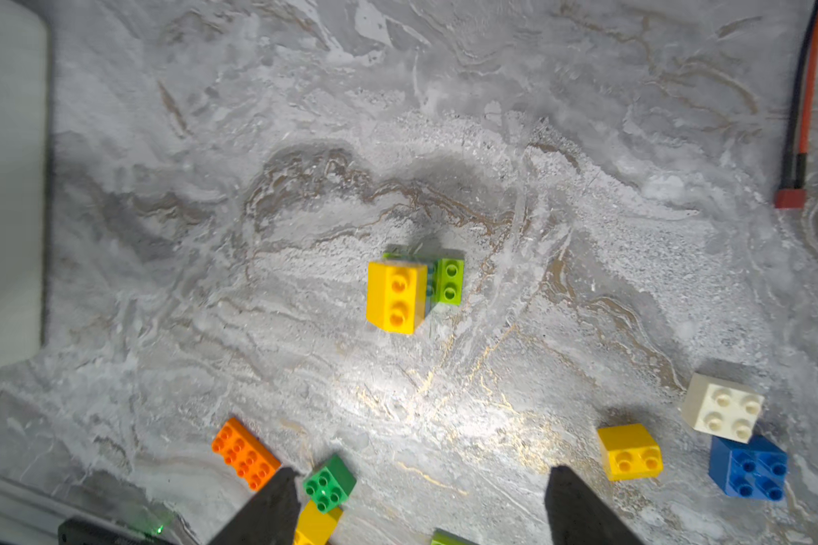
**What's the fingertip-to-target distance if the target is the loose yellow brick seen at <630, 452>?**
0.197 m

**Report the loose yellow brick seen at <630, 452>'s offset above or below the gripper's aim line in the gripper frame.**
down: 0.102 m

